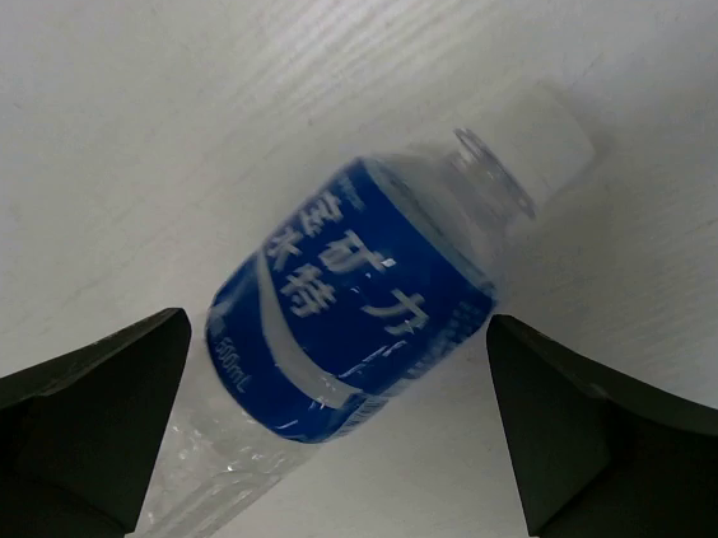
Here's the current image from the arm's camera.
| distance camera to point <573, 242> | 16.4 cm |
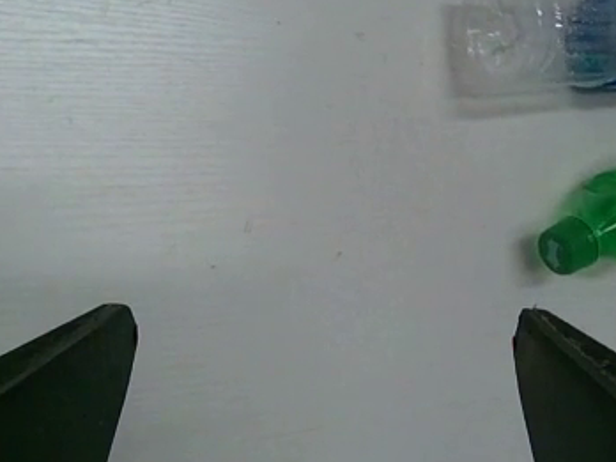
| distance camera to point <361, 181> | 37.8 cm |
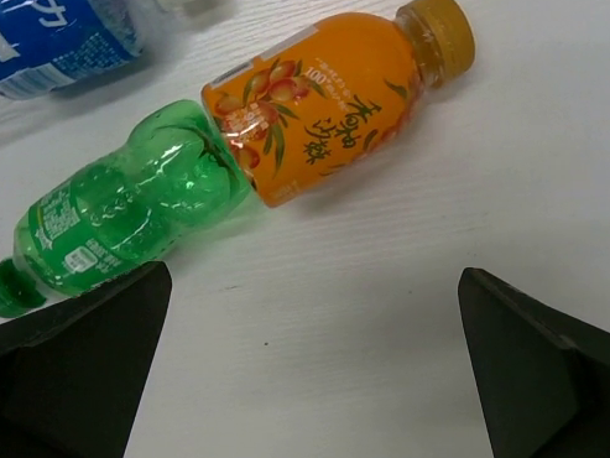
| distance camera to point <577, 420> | 7.6 cm |
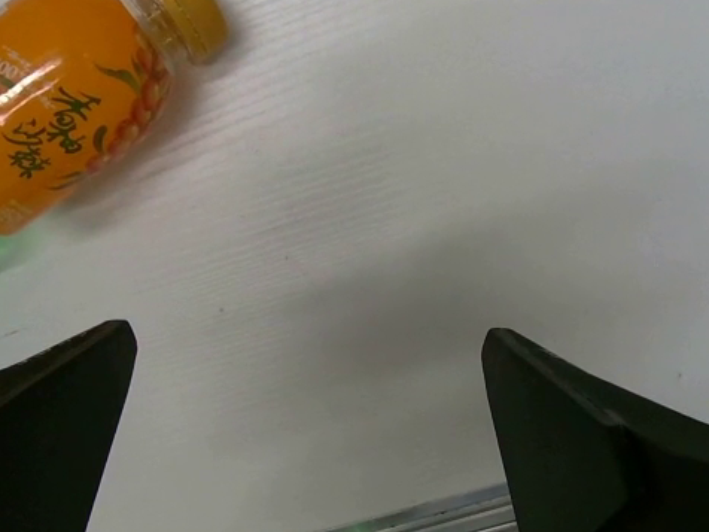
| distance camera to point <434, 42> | 24.8 cm |
